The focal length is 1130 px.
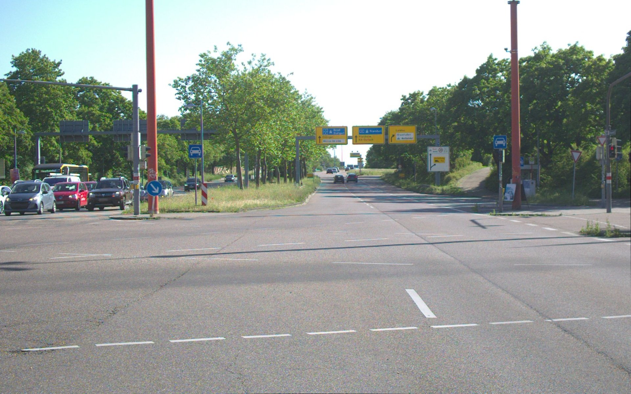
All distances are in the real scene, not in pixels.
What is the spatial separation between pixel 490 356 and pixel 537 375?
1040mm

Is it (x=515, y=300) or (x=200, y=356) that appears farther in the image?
(x=515, y=300)

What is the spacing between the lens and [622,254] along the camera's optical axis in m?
22.5

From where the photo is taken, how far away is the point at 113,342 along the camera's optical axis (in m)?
10.7

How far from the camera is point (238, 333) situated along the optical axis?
11369 millimetres

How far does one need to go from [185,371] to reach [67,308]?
4708 mm

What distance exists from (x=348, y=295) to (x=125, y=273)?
15.5ft

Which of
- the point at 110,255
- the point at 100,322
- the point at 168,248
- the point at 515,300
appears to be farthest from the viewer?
the point at 168,248

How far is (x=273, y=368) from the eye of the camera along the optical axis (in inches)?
372

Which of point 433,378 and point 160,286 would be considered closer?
point 433,378

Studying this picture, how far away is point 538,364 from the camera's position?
31.5 feet

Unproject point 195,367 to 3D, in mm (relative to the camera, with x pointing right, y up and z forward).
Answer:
(-980, -1449, 9386)

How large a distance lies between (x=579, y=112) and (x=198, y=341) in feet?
217

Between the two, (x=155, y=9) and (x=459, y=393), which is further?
(x=155, y=9)

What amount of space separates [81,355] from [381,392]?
306 centimetres

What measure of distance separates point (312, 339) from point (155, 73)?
126 feet

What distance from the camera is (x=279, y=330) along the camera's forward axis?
1170 centimetres

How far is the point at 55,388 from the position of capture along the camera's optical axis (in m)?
8.47

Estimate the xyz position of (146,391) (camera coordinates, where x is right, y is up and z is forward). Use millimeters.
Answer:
(-1240, -1463, 8344)

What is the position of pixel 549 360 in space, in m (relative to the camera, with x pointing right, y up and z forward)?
(2.06, -1.45, 9.85)

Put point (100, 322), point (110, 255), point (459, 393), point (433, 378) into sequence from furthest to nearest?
point (110, 255) > point (100, 322) > point (433, 378) > point (459, 393)

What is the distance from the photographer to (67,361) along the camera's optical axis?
9703 mm

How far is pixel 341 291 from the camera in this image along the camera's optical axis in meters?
15.4
